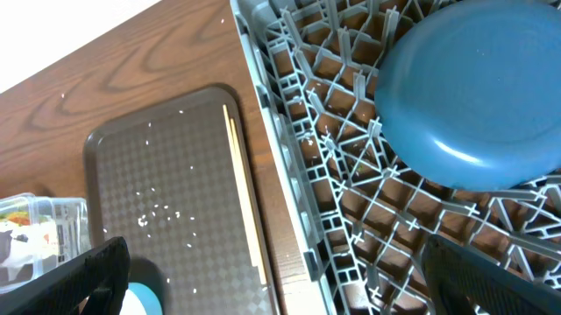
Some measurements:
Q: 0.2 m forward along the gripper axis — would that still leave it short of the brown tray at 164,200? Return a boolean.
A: True
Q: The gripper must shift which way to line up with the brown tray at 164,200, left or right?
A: Left
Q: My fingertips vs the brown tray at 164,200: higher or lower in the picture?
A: Lower
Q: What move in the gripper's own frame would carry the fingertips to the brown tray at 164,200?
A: Left: 0.182 m / down: 0.181 m / forward: 0.307 m
